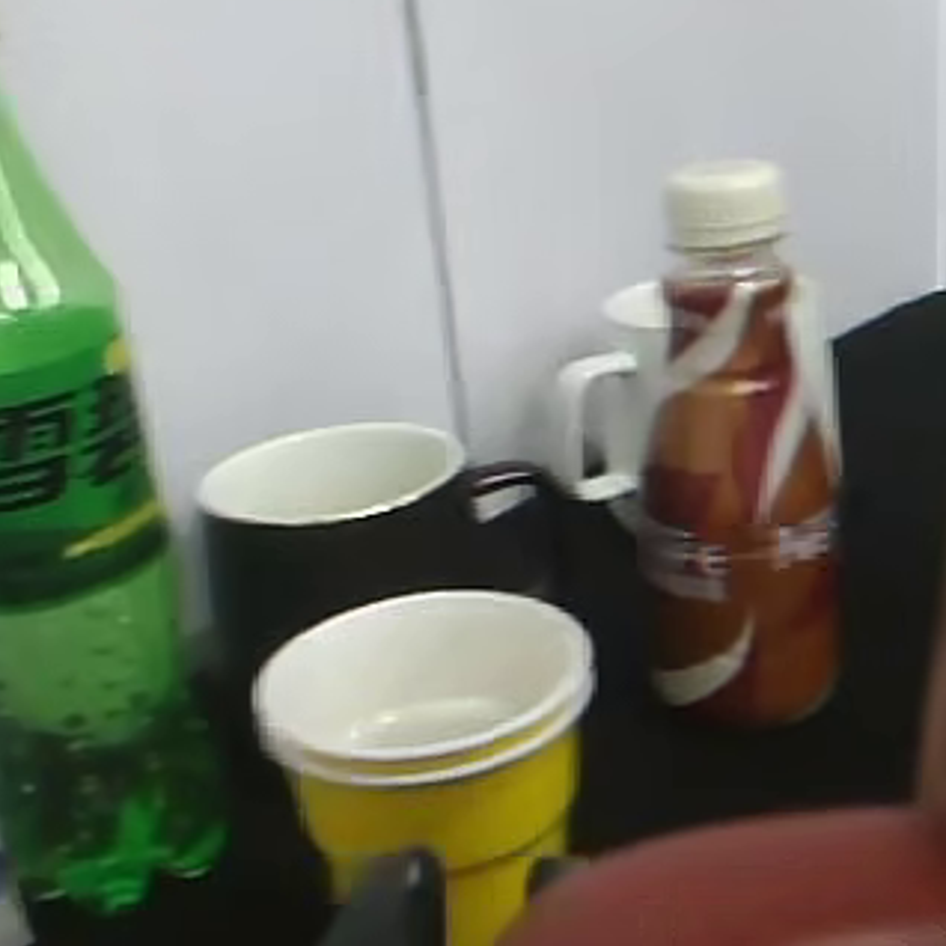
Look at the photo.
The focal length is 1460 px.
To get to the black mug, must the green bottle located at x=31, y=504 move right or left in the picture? right
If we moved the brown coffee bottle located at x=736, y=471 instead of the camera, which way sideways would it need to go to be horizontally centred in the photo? left
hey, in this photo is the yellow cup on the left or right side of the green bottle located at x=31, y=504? right
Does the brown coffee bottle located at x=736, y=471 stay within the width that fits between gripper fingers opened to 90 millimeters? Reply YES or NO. YES
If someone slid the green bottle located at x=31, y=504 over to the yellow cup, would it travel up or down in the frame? down
